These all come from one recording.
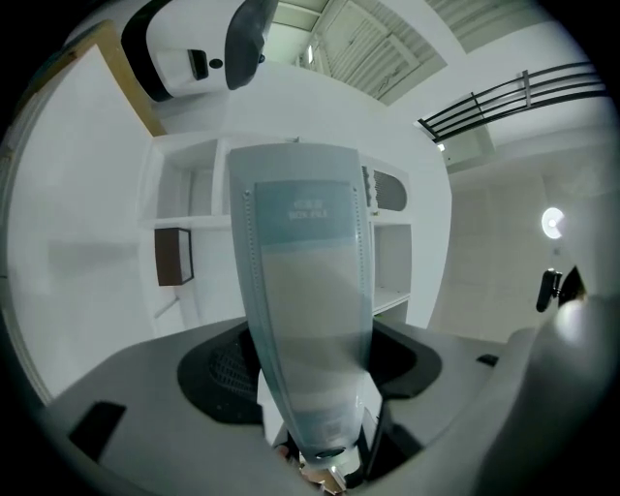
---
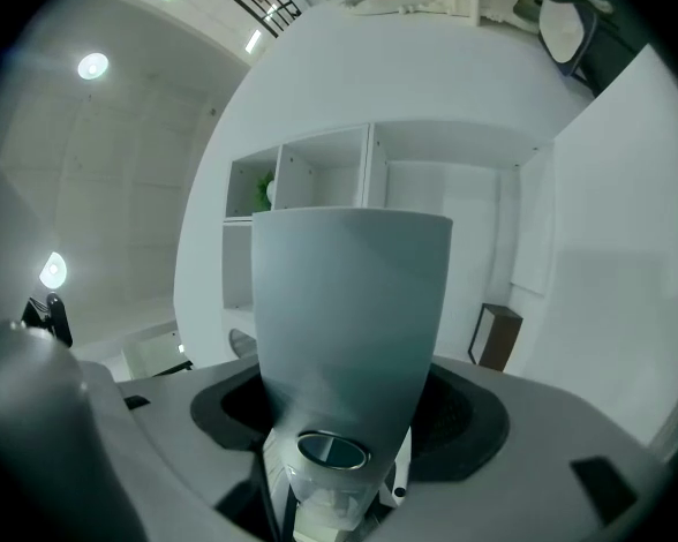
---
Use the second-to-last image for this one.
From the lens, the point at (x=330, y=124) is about 696 mm away.
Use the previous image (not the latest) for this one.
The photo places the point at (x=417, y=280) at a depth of 1136 mm.
